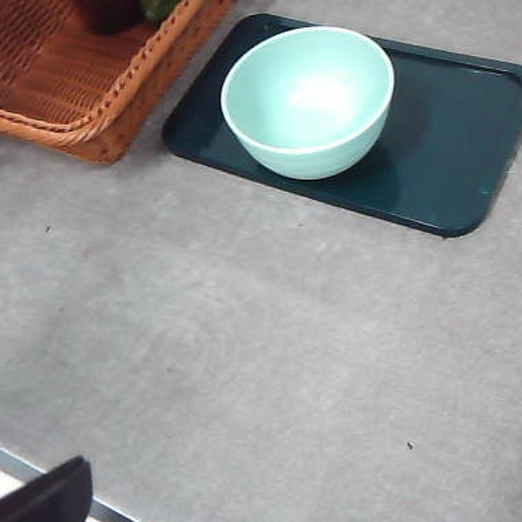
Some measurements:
Distance, please: fingertips to the bowl at (x=308, y=95). Use a full sentence.
Answer:
Measured from the fingertips, the bowl at (x=308, y=95) is 413 millimeters away.
